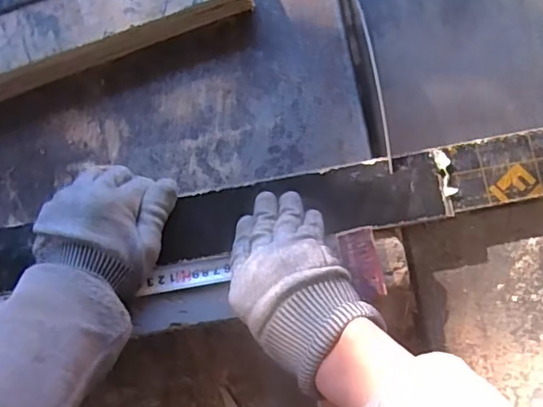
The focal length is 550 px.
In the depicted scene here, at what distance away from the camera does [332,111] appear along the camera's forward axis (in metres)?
0.56

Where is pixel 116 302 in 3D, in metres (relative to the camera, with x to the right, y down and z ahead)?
(-0.125, 0.080, 0.452)

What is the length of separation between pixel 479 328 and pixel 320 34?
0.34 meters

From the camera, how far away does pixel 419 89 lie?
55.3 cm

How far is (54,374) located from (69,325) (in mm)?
39

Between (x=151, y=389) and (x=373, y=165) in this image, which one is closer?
(x=373, y=165)

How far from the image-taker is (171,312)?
49.1 centimetres

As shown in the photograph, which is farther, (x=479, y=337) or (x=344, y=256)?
(x=479, y=337)

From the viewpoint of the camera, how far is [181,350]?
0.59 m

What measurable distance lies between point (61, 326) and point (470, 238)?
372 mm

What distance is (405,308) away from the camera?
1.725ft

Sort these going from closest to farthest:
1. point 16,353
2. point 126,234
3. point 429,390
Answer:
point 429,390 < point 16,353 < point 126,234

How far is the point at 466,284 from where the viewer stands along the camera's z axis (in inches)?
20.63

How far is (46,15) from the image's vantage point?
553 millimetres

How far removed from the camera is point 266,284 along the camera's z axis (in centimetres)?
39.8

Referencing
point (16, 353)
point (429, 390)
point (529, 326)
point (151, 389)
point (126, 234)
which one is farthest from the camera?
point (151, 389)

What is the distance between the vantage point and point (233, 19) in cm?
59.7

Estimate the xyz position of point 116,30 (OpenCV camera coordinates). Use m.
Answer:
(-0.152, -0.169, 0.545)

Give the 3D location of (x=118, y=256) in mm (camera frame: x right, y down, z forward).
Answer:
(-126, 43, 461)

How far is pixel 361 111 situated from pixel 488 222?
16.9 centimetres

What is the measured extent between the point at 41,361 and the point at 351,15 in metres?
0.43

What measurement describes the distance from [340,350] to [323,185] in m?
0.18
